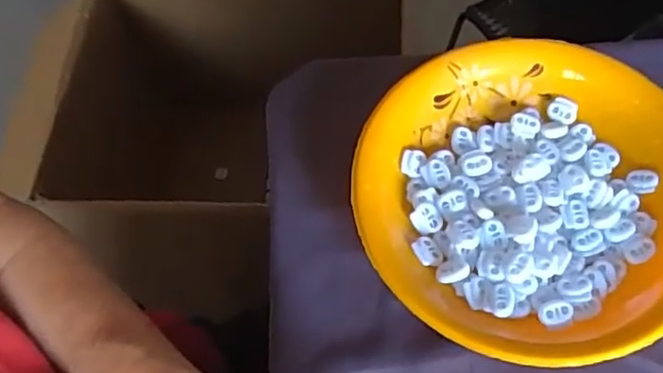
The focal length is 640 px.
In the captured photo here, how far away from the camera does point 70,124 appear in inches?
50.43

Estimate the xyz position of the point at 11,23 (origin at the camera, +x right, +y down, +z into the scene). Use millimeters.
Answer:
(-749, -393, 1734)

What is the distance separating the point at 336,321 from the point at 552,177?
17.9 centimetres

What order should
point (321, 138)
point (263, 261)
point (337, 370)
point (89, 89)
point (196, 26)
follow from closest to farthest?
point (337, 370), point (321, 138), point (263, 261), point (196, 26), point (89, 89)

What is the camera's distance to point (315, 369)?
400 millimetres

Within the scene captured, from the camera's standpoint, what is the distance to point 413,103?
463mm

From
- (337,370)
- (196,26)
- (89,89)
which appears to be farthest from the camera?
(89,89)

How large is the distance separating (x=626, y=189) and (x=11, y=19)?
167.0 cm

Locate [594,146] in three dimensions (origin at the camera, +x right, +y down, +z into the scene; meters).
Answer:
(0.194, -0.030, 0.445)

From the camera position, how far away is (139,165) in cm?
128.9

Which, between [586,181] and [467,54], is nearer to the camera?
[586,181]

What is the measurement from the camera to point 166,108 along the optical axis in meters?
1.23

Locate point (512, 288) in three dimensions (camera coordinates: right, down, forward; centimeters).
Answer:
(11.4, 6.4, 38.5)

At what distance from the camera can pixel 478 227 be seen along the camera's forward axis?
411 millimetres

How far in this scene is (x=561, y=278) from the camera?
389mm

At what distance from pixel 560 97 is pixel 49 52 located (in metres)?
1.59

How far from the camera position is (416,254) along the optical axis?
0.41 meters

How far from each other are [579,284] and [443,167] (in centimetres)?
12.5

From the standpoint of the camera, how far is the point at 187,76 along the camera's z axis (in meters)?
1.17

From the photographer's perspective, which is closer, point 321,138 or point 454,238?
point 454,238

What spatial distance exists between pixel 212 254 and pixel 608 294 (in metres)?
0.46

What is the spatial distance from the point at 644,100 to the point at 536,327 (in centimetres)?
19.4

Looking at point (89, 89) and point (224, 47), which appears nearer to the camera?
point (224, 47)
